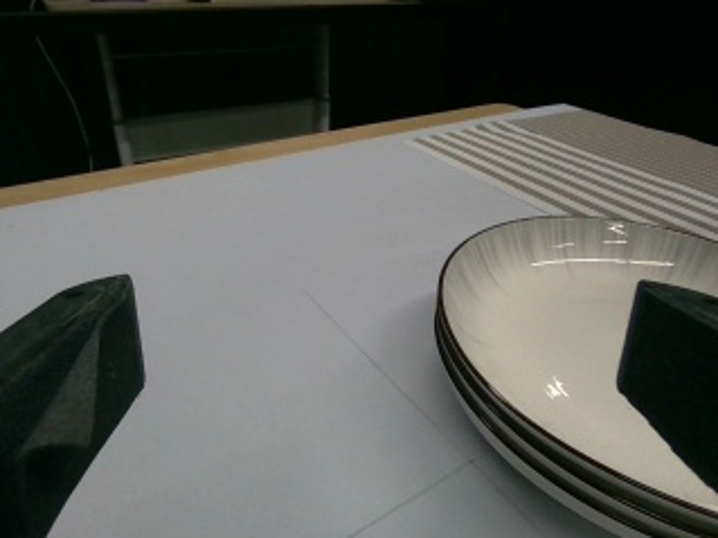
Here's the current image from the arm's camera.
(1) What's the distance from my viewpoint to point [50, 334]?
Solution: 6.2 centimetres, roughly.
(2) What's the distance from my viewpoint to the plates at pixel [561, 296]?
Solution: 27.3 centimetres, roughly.
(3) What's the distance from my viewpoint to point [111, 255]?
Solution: 31.1 centimetres, roughly.
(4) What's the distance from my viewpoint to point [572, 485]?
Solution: 15.4 centimetres, roughly.
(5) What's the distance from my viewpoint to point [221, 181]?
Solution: 42.2 centimetres, roughly.
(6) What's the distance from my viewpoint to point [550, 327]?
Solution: 25.7 centimetres, roughly.
